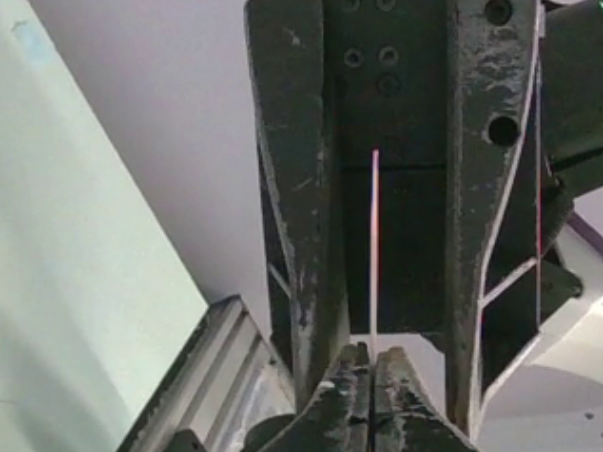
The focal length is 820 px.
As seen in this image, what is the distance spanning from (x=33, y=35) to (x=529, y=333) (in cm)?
56.8

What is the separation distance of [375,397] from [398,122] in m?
0.120

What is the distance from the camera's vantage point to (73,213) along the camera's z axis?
0.629 m

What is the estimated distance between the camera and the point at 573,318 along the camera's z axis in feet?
1.209

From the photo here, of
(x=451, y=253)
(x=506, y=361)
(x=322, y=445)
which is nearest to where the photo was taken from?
(x=322, y=445)

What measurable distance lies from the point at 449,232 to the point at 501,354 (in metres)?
0.043

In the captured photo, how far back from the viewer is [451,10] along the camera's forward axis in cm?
21.1

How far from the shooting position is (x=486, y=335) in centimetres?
21.7

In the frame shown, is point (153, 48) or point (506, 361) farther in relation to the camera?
point (153, 48)

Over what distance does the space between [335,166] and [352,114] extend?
0.018m

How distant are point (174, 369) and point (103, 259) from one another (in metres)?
0.104

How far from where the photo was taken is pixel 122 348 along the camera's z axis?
611 millimetres

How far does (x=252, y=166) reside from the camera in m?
0.760

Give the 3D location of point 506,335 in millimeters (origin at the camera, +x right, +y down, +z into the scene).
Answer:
(56, 30, 218)

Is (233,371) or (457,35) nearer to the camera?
(457,35)

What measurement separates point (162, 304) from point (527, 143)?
0.515 m

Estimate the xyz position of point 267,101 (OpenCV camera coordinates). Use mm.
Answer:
(-8, -32, 215)

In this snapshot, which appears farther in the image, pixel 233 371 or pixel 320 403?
pixel 233 371

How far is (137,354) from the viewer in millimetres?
626

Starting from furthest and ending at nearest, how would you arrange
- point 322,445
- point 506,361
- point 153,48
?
1. point 153,48
2. point 506,361
3. point 322,445

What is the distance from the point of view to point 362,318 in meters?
0.231

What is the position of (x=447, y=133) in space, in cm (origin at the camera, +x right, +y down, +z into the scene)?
(3.8, -2.4, 21.1)

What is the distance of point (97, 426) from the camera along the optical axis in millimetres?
546
